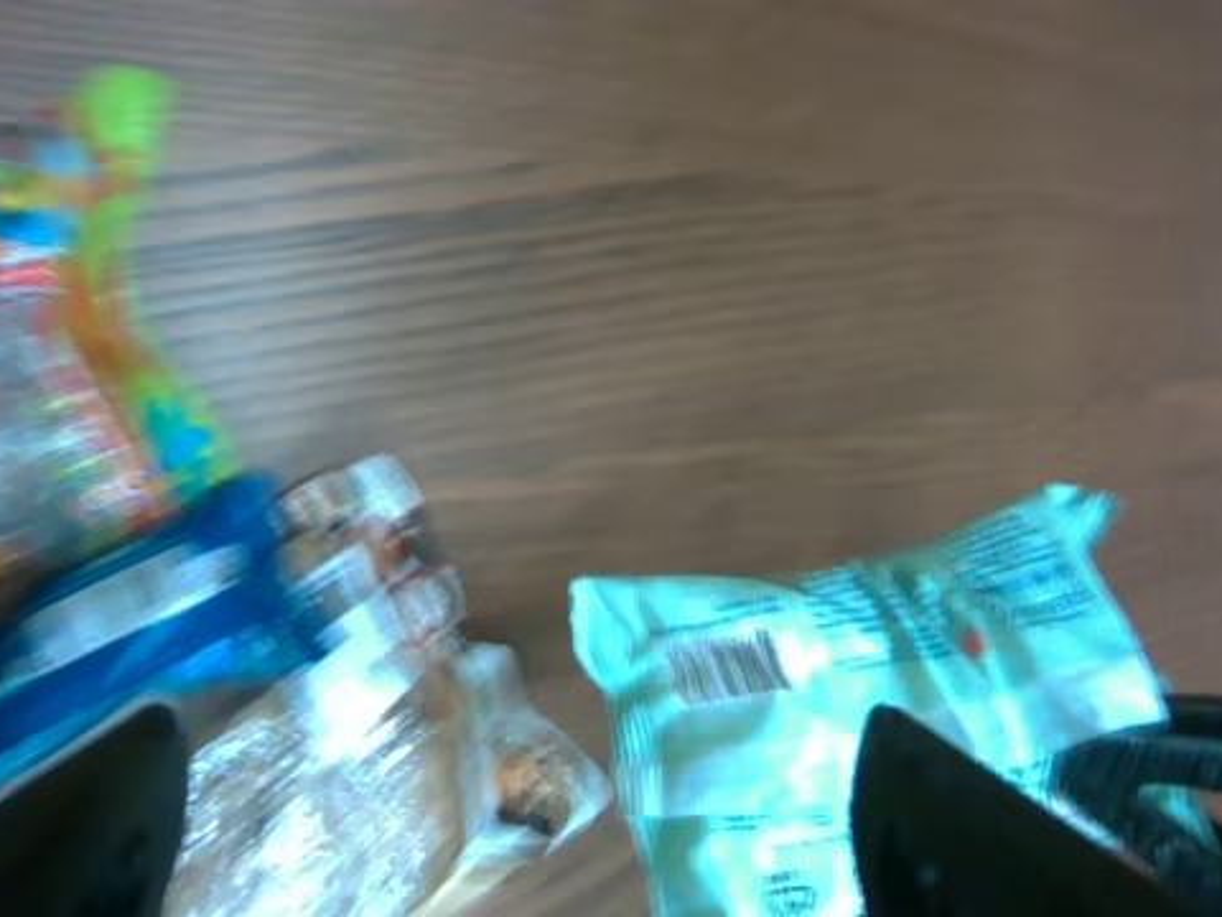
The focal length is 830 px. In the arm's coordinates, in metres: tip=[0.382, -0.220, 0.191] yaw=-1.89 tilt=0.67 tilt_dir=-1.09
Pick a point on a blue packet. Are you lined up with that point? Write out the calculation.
Blue packet: pixel (227, 638)
Spot straight below the gripper: (239, 585)
Gap right in the image ≈ -0.003 m
Gap up in the image ≈ -0.014 m
Image right, in the arm's axes = (cos(yaw), sin(yaw)) = (cos(-1.89), sin(-1.89)) = (-0.314, -0.949)
Image up, in the arm's axes = (-sin(yaw), cos(yaw)) = (0.949, -0.314)
Move = gap right × image right + gap up × image up = -0.003 × (-0.314, -0.949) + (-0.014) × (0.949, -0.314) = (-0.012, 0.007) m
Goal = tip + move = (0.382, -0.220) + (-0.012, 0.007) = (0.370, -0.213) m
Length of the move = √((-0.012)² + 0.007²) = 0.014 m
Lined up (within 0.02 m)? 0.014 < 0.02, so yes
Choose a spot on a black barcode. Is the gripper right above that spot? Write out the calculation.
Black barcode: pixel (724, 666)
Spot straight below the gripper: (239, 585)
Gap right in the image ≈ 0.076 m
Gap up in the image ≈ -0.007 m
Image right, in the arm's axes = (cos(yaw), sin(yaw)) = (cos(-1.89), sin(-1.89)) = (-0.314, -0.949)
Image up, in the arm's axes = (-sin(yaw), cos(yaw)) = (0.949, -0.314)
Move = gap right × image right + gap up × image up = 0.076 × (-0.314, -0.949) + (-0.007) × (0.949, -0.314) = (-0.031, -0.070) m
Goal = tip + move = (0.382, -0.220) + (-0.031, -0.070) = (0.351, -0.290) m
Length of the move = √((-0.031)² + (-0.070)²) = 0.077 m
Lined up (within 0.02 m)? 0.077 ≥ 0.02, so no
